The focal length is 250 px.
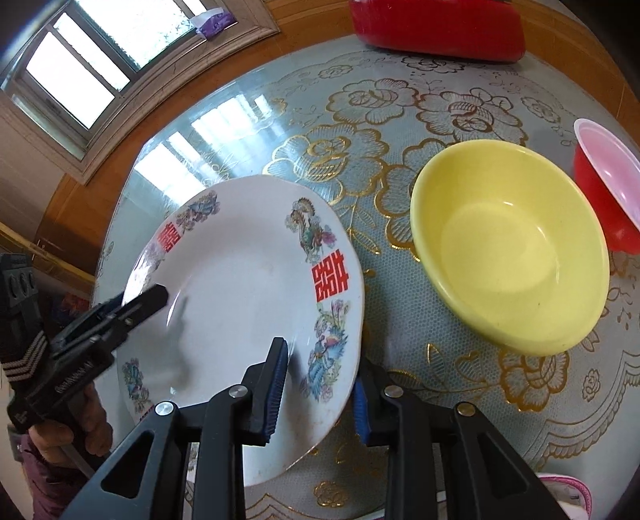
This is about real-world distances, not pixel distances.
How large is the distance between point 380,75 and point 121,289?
0.45 meters

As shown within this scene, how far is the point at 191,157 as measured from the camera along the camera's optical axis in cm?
30.2

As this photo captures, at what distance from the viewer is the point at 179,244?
0.592ft

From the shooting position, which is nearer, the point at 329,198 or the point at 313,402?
the point at 313,402

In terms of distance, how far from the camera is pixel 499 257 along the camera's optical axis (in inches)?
4.59

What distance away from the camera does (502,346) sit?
7.3 cm

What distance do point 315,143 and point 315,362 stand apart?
20.0cm

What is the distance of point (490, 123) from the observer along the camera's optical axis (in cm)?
15.7

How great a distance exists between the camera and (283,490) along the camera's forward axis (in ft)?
0.37

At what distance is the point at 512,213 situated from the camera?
0.384 ft

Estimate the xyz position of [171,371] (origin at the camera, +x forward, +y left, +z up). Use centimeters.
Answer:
(15.4, 10.9, -6.9)

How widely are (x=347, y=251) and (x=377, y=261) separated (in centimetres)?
4.5

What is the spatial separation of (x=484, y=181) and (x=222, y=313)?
0.631 ft

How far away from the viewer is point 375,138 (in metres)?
0.19

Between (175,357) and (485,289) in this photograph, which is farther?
(175,357)

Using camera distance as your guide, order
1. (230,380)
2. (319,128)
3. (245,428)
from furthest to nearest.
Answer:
1. (319,128)
2. (230,380)
3. (245,428)

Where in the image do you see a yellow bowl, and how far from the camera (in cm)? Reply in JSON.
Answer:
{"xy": [508, 248], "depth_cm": 11.5}

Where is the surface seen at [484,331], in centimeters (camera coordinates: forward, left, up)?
(7.6, -6.4, -2.0)

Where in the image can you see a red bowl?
(603, 180)
